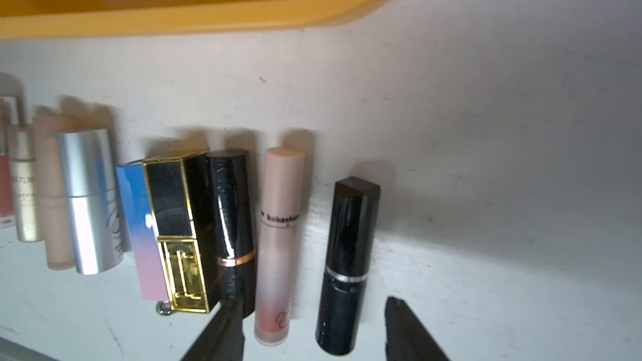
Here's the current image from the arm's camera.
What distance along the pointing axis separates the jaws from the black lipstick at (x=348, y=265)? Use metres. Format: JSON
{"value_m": 0.030}
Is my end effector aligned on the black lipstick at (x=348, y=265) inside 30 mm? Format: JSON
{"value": true}
